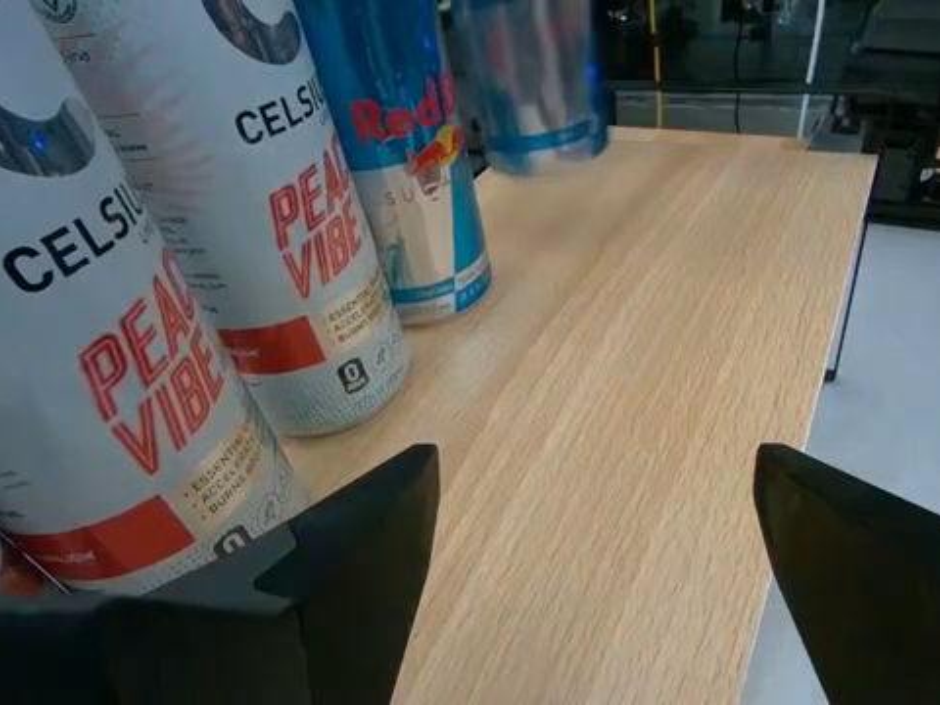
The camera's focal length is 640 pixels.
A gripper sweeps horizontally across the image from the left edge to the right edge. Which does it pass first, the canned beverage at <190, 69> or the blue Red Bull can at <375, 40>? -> The canned beverage
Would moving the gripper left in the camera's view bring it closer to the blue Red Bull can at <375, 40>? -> Yes
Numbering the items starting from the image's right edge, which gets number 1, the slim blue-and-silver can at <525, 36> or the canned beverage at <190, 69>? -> The slim blue-and-silver can
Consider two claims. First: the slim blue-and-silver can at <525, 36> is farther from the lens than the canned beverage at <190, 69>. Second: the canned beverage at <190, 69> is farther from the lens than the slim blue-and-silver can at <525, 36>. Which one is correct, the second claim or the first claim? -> The first claim
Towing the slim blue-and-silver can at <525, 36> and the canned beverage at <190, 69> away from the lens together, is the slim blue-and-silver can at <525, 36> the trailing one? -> No
